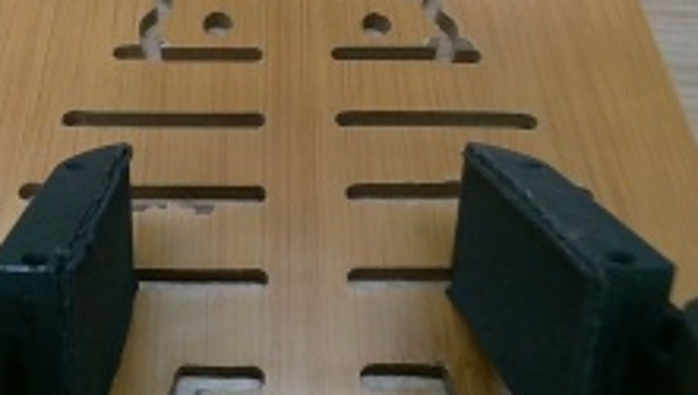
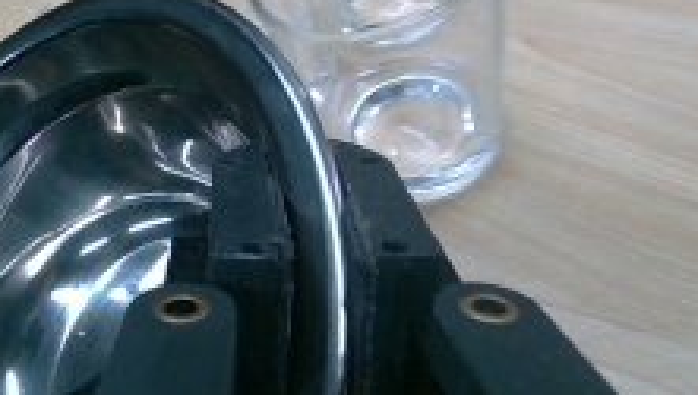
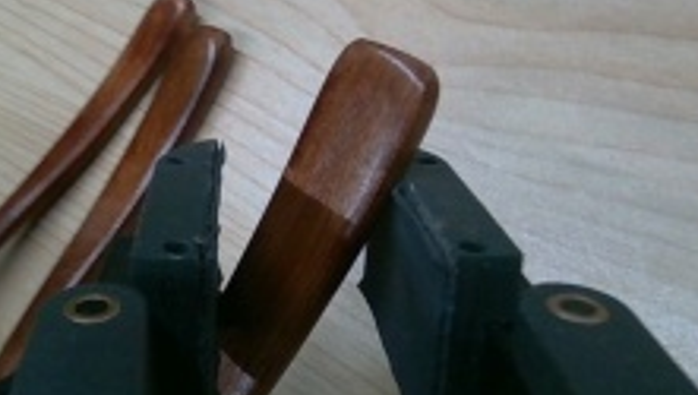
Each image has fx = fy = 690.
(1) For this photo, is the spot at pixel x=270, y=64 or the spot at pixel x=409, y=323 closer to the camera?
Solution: The spot at pixel x=409, y=323.
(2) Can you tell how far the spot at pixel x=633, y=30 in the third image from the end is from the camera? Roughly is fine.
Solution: Roughly 145 mm.
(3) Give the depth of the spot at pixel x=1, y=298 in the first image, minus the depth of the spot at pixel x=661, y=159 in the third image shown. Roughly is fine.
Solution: -66 mm.
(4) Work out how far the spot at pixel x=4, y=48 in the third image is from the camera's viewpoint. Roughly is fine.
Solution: Roughly 207 mm.
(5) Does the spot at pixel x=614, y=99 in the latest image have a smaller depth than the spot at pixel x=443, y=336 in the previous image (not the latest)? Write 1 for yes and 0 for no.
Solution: 0
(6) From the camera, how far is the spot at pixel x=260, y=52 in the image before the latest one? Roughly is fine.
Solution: Roughly 106 mm.
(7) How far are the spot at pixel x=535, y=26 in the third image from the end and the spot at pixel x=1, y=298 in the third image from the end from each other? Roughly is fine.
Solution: Roughly 115 mm.
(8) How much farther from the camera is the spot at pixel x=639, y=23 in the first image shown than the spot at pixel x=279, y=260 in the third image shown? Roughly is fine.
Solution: 56 mm.
